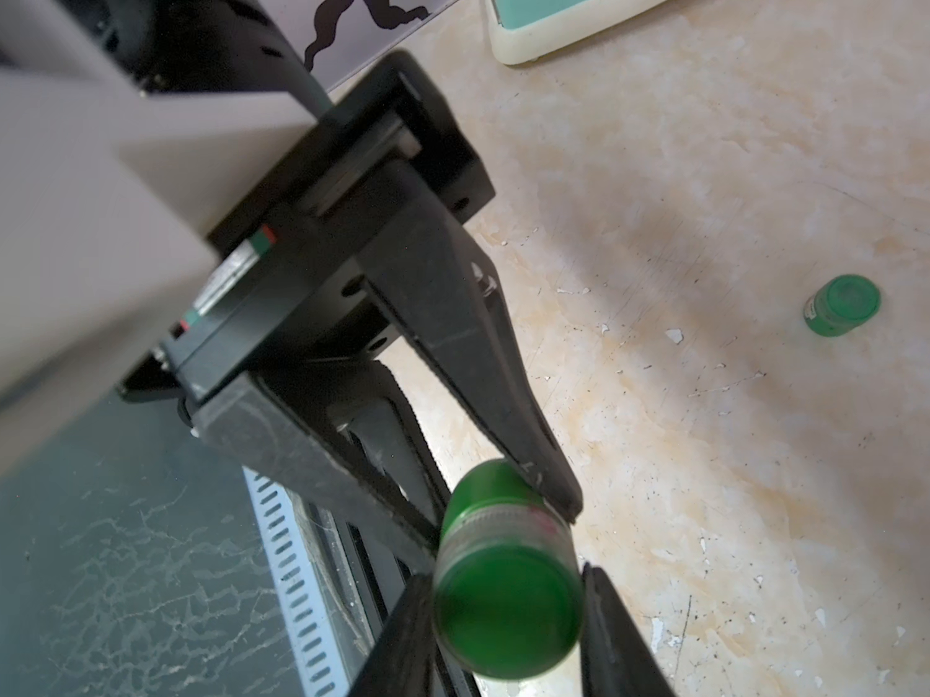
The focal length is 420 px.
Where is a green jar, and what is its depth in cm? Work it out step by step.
Location: (505, 574)
Endpoints: (434, 569), (577, 569)
Size in the image = 577 - 434 = 143 px
Real size: about 3.0 cm
Distance = focal length * real size / size in the image = 420 * 3.0 / 143 = 8.8 cm
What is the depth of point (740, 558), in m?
0.291
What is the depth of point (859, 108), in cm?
34.8
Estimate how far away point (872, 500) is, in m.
0.282
